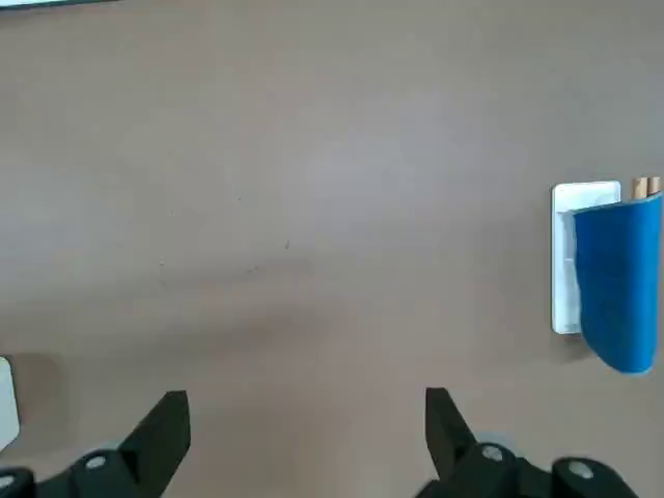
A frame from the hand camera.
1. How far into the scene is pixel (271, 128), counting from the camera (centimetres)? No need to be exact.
Close to 59 cm.
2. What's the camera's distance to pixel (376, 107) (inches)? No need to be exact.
24 in from the camera.
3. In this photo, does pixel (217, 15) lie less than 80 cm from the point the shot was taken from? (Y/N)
Y.
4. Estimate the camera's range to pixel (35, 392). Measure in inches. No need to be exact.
The depth is 24 in.
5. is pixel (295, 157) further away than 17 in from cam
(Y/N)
Y.
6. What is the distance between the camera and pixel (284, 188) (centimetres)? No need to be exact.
Approximately 60 cm.
